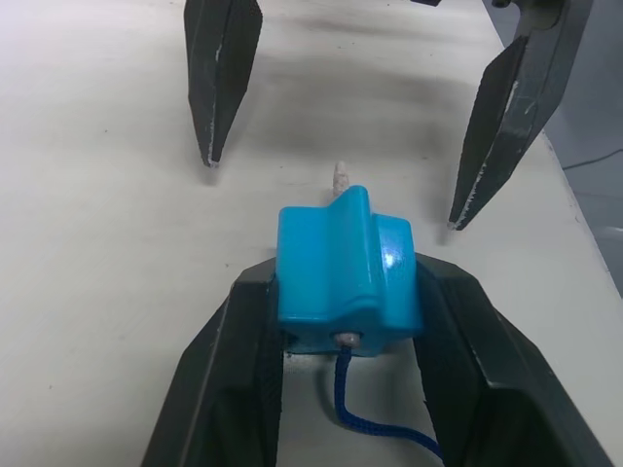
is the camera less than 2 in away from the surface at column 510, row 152 no
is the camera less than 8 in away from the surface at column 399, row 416 yes
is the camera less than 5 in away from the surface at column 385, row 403 yes
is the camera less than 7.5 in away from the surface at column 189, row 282 yes
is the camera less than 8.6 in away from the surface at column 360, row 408 yes
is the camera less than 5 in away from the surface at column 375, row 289 yes
